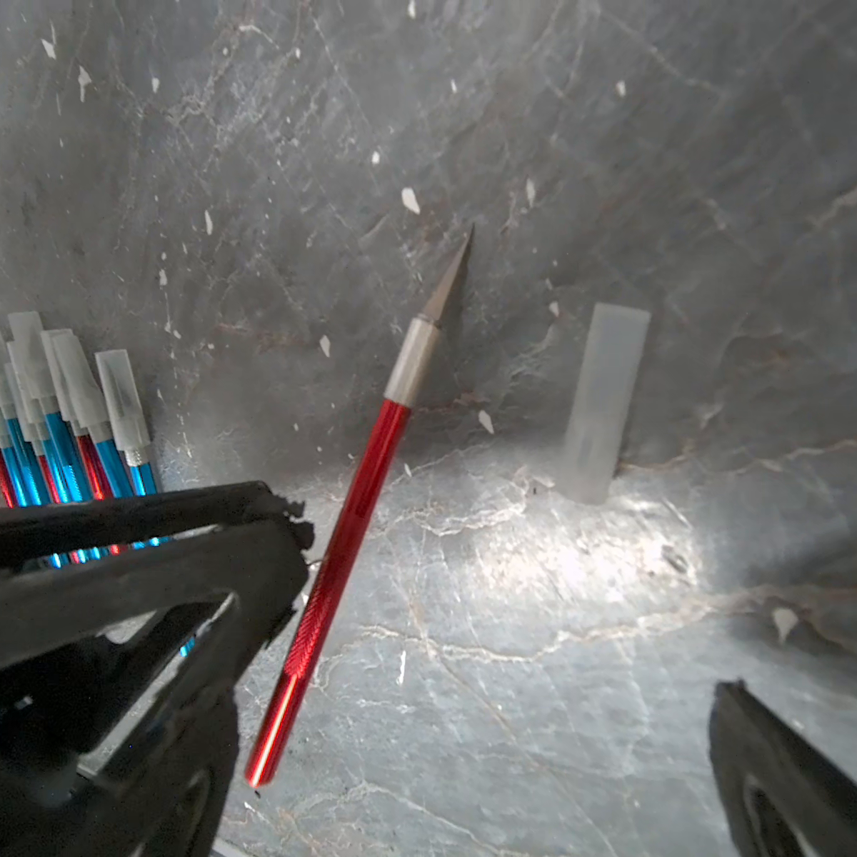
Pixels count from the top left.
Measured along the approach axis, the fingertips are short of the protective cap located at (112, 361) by 13.5cm.
